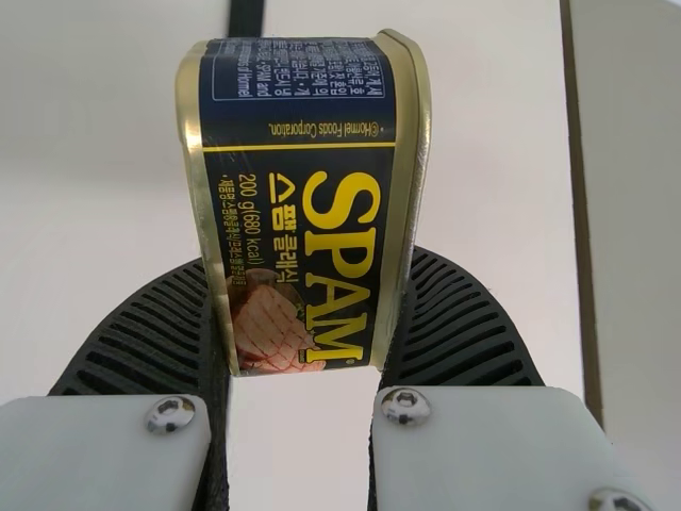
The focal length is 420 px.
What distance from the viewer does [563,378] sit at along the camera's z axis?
349 mm

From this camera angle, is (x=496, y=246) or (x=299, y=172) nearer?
(x=299, y=172)

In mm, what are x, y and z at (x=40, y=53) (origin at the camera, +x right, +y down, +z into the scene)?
(-171, -114, 235)

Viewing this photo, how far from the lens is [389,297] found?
0.328 ft

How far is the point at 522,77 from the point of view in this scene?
1.244 feet

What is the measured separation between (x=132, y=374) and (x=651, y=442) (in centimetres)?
47.5

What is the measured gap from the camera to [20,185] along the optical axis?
0.223m

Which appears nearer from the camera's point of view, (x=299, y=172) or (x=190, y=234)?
(x=299, y=172)

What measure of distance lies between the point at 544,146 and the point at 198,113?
376 millimetres

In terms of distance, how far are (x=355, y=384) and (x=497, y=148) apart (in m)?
0.230

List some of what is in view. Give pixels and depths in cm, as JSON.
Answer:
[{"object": "strip", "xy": [247, 18], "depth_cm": 28.5}, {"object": "can", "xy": [303, 202], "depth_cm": 8.3}]

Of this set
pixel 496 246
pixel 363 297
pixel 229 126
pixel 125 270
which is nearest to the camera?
pixel 229 126

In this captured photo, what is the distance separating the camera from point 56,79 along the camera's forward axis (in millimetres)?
237

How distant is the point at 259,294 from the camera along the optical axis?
94 mm

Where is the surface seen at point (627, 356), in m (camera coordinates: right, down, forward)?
(0.266, 0.094, 0.385)

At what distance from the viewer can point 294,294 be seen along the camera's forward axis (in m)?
0.095

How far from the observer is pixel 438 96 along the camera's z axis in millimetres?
339

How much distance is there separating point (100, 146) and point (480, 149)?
0.915 feet
